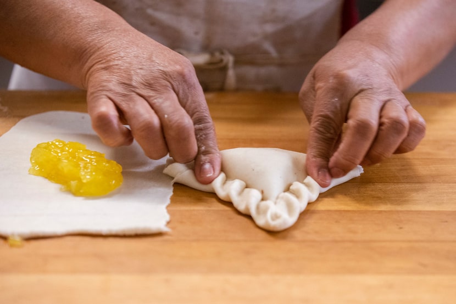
### Next: overall length of the yellow pineapple filling seen at column 76, row 168. Use a full sentence.
The estimated length of the yellow pineapple filling seen at column 76, row 168 is 67mm.

### How far is the yellow pineapple filling seen at column 76, row 168 from where the picture was taken? Use a full sentence.
From where the picture was taken, the yellow pineapple filling seen at column 76, row 168 is about 426mm away.

